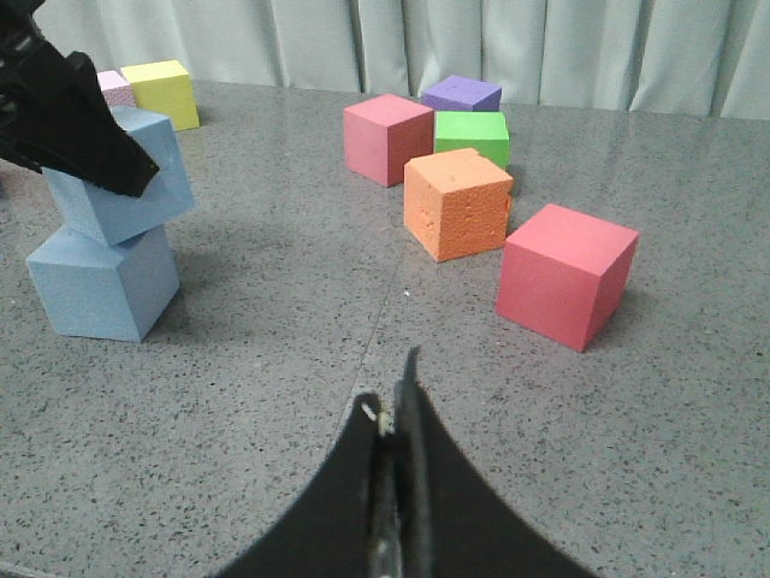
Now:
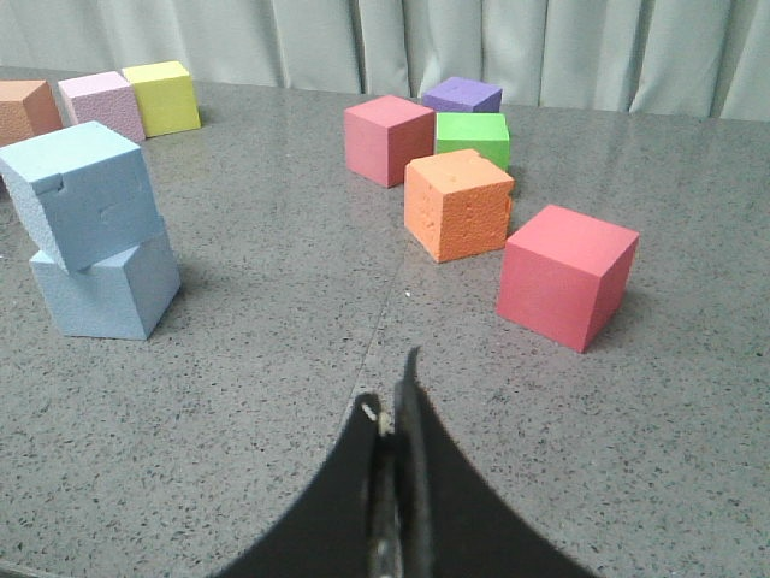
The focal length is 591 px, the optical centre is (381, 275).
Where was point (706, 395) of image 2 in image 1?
[706, 395]
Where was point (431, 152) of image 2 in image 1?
[430, 151]
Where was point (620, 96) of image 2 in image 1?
[620, 95]
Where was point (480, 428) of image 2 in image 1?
[479, 427]
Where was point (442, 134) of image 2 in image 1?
[441, 133]
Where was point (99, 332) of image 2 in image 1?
[95, 333]
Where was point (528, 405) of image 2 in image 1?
[528, 404]
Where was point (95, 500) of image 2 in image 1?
[93, 500]
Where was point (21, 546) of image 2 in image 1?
[18, 546]
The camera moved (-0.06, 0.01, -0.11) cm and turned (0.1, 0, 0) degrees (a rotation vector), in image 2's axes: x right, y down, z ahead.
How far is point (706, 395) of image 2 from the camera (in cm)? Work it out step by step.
In image 1: (706, 395)
Lens distortion: small
Corrected for the turn = (706, 395) rotated by (-0.1, 0, 0) degrees = (706, 396)
Disparity in y = 396 − 395 = 1 px, too small to triangulate
Depth by eye ≈ 34.4 cm
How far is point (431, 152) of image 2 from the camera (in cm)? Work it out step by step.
In image 1: (430, 151)
Lens distortion: small
Corrected for the turn = (430, 151) rotated by (-0.1, 0, 0) degrees = (430, 152)
Disparity in x = 430 − 431 = -1 px, too small to triangulate
Depth by eye ≈ 56.7 cm
